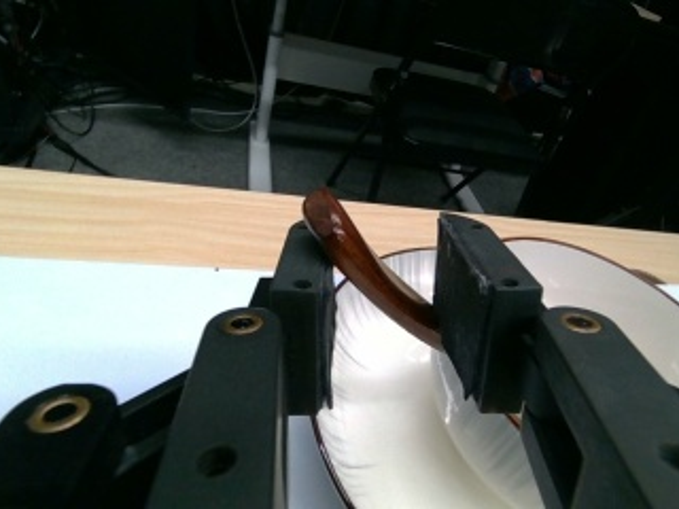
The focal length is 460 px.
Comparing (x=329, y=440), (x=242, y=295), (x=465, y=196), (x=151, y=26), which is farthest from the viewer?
(x=465, y=196)

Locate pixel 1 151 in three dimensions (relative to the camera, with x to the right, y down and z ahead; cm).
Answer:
(-82.1, -25.0, 113.3)

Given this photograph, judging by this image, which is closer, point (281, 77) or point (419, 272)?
point (419, 272)

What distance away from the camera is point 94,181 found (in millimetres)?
298

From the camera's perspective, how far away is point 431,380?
0.206 meters

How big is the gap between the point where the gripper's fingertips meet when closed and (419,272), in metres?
0.123

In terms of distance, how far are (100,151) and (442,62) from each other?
3.485ft

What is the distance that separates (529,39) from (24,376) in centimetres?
97.9

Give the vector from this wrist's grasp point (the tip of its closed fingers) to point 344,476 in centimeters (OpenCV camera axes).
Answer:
(-1.2, 7.0, 4.5)

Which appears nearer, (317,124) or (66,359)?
(66,359)

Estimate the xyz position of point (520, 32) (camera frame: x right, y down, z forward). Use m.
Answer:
(0.350, -0.428, 0.868)

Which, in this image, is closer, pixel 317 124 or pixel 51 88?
pixel 51 88

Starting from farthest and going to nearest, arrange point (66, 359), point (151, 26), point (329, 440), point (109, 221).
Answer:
point (151, 26), point (109, 221), point (66, 359), point (329, 440)

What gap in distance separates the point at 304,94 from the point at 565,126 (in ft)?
3.300

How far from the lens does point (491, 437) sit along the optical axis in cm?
12.9

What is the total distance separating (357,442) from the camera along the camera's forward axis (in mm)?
175

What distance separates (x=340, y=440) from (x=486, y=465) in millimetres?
54

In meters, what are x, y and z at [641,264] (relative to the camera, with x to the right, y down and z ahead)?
(0.268, 0.008, 0.396)

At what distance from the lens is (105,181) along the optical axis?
30.1cm

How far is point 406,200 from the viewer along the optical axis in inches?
59.71

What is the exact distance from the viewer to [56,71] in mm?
1423

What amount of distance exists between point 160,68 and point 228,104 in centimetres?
28.2

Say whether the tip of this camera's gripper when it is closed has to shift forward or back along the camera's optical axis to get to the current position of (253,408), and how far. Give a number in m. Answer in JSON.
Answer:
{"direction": "back", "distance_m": 0.057}

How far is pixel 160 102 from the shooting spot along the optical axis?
58.98 inches

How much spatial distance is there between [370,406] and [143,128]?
149.8cm

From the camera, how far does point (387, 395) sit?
19.7cm

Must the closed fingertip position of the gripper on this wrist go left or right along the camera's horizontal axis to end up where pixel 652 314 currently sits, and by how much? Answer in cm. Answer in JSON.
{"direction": "right", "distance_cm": 11.4}
